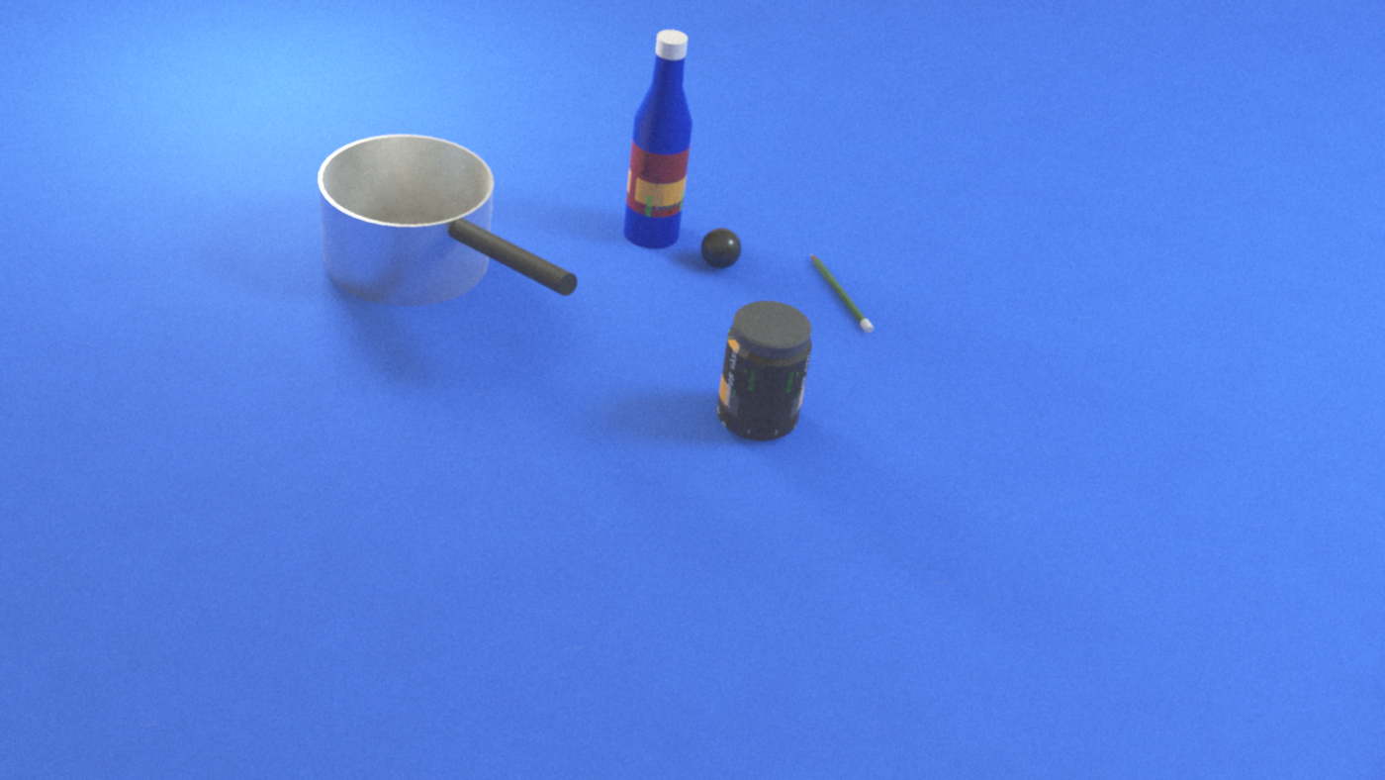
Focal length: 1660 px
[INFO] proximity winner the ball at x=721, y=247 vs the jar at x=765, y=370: The jar
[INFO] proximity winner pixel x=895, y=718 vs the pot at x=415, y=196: Pixel x=895, y=718
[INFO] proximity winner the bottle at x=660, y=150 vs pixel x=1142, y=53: The bottle at x=660, y=150
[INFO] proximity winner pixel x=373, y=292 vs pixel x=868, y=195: Pixel x=373, y=292
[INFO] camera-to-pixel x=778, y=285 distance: 1.7 metres
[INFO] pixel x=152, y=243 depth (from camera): 1.7 metres
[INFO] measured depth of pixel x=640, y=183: 1.7 metres
